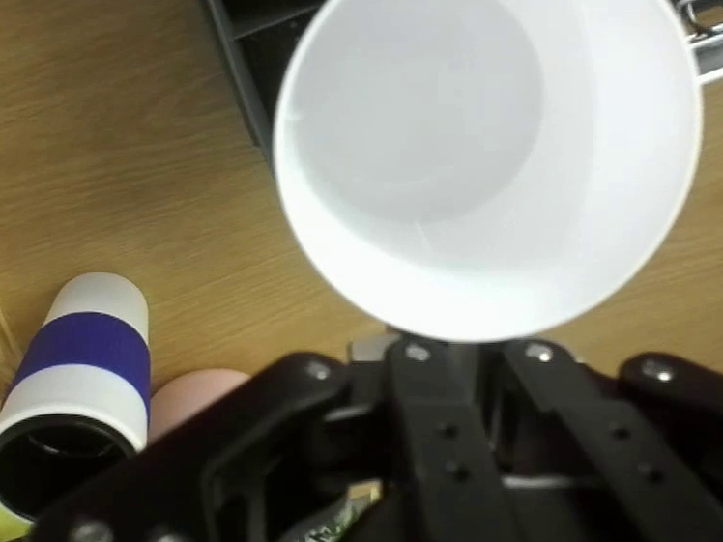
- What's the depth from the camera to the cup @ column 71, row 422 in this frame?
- Close to 37.5cm.
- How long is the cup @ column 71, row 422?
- Around 16.6cm, longest side.
